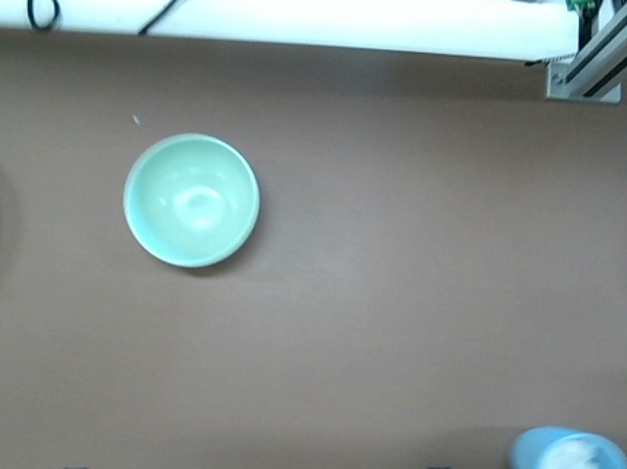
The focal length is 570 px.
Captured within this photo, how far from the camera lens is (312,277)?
24.02 inches

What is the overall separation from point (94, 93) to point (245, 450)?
17.09 inches

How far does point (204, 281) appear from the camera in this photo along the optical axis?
0.610 meters

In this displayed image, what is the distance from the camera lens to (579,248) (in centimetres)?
61.5

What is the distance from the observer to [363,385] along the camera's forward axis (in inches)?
23.28

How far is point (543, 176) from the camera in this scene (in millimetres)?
628

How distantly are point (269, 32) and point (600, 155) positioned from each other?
39.4 centimetres

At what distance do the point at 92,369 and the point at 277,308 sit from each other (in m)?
0.211

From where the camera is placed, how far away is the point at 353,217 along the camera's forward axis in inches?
24.46

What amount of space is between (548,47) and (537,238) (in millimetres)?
222

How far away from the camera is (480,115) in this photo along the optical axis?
64.0cm

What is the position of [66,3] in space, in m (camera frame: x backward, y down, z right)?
(-0.668, -0.272, -0.291)

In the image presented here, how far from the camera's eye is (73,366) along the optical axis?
1.952 ft

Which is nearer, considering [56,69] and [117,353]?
[117,353]

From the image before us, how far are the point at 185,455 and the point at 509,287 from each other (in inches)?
15.26

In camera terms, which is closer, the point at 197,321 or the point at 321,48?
the point at 197,321

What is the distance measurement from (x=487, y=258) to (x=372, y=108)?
0.684 ft

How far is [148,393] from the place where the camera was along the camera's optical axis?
1.935 ft

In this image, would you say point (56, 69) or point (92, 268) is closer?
point (92, 268)

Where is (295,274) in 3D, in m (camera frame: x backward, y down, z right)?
(-0.611, 0.044, -0.020)

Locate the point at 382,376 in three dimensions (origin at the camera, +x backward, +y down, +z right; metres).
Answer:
(-0.593, 0.151, 0.073)
